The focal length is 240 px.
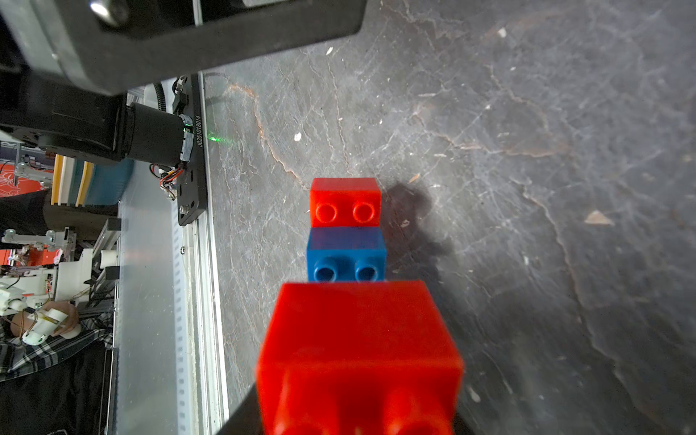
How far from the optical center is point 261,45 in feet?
0.23

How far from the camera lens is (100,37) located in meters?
0.06

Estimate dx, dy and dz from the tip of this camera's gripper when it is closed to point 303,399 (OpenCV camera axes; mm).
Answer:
(-9, -11, -40)

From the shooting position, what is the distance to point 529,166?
9.3 centimetres

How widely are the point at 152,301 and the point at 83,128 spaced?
0.924 ft

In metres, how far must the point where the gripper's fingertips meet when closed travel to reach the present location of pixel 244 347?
0.15

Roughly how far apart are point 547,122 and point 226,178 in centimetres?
26.1

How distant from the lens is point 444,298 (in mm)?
109

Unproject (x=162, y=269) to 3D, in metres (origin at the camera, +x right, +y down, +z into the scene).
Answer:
(-0.278, 0.083, 0.376)

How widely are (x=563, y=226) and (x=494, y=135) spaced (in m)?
0.04

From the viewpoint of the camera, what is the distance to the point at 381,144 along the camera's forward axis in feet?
0.45

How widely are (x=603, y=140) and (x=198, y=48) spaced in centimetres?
12.8

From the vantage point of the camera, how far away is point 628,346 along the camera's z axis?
7.4 centimetres

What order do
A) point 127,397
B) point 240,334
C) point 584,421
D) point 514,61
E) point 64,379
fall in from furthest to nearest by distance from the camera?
point 64,379 > point 127,397 > point 240,334 > point 514,61 > point 584,421

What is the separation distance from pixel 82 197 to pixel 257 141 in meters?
0.64

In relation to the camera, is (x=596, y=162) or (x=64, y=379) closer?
(x=596, y=162)

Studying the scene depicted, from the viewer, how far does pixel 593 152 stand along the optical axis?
0.268 feet

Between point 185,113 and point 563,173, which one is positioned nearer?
point 563,173

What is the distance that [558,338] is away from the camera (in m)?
0.08

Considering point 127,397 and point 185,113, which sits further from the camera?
point 127,397

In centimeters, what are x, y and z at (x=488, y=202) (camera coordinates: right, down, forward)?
(6.0, -0.4, 10.1)

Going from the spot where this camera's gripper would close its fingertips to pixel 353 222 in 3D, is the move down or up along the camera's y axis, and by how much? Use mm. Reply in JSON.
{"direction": "up", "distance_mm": 46}

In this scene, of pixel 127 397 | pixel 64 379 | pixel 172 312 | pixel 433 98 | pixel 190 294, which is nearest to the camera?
pixel 433 98

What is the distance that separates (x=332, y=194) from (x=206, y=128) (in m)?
0.28

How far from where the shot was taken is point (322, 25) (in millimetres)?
70

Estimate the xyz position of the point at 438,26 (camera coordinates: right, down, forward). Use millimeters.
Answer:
(47, -85, 121)

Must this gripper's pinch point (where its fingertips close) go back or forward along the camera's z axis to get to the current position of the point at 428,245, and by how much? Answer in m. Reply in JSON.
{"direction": "forward", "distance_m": 0.020}
